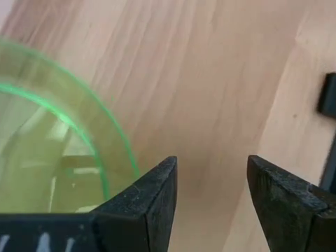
In your own frame, how far and which ways do you need to move to touch the green plate located at (28,133)? No need to be exact. Reply in plain English.
Answer: 9 cm to the left, 2 cm up and 0 cm forward, relative to the hand.
